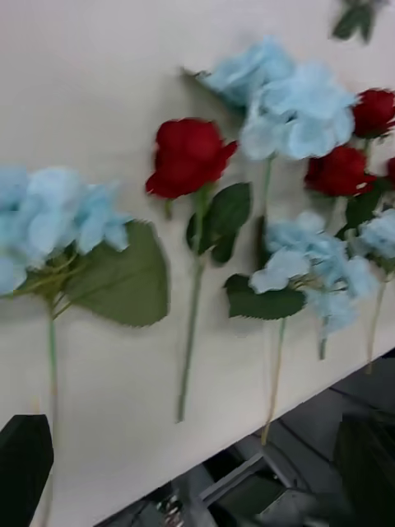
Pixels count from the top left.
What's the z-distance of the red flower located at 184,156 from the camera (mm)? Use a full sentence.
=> From the lens, the red flower located at 184,156 is about 281mm away.
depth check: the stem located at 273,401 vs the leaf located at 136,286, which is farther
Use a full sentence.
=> Comparing the stem located at 273,401 with the leaf located at 136,286, the object at greater depth is the stem.
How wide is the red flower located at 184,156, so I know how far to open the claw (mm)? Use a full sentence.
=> The real-world width of the red flower located at 184,156 is close to 66mm.
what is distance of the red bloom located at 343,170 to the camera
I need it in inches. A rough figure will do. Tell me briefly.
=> The depth of the red bloom located at 343,170 is 16in.
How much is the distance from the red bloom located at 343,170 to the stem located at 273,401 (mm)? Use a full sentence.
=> The stem located at 273,401 lies at a distance from the red bloom located at 343,170 of about 325mm.
